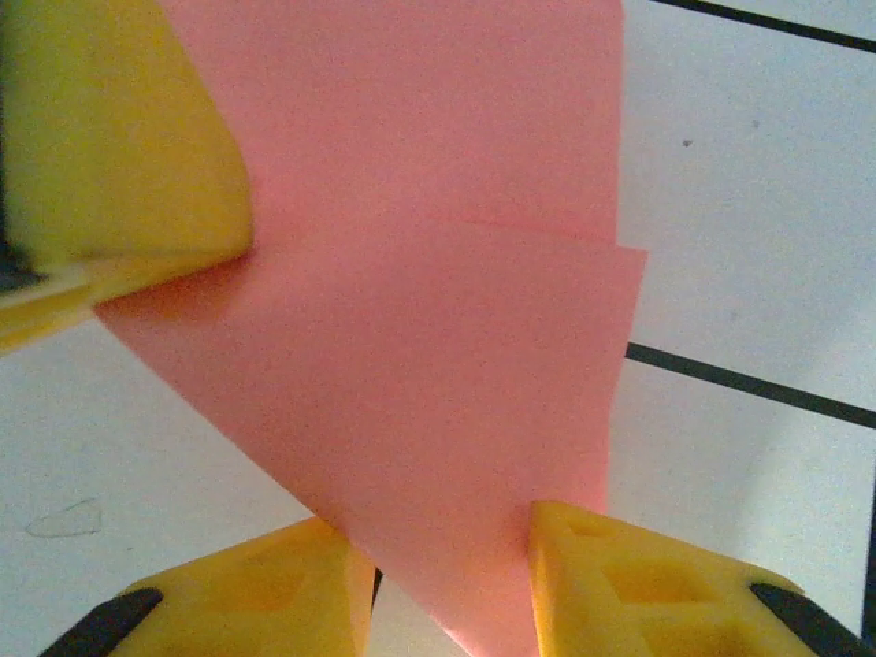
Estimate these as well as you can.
TCP lateral offset to the paper at (409, 383): Left 0.008 m.
the paper at (409, 383) depth along approach from the jaw tips: 0.034 m.
